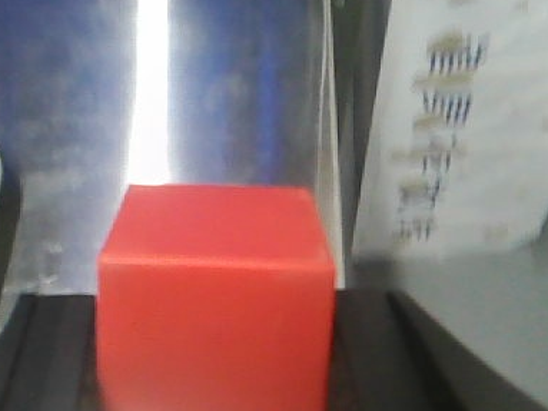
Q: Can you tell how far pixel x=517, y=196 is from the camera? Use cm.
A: around 111.0 cm
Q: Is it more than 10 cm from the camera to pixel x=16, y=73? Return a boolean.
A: true
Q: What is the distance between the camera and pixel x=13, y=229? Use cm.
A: around 29.5 cm
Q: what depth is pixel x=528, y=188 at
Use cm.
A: around 108.9 cm
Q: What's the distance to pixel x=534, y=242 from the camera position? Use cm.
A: around 120.0 cm
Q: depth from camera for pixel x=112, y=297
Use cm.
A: around 9.5 cm
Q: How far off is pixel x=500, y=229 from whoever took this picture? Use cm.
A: around 118.7 cm
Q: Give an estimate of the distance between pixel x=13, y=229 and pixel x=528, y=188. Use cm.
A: around 92.9 cm
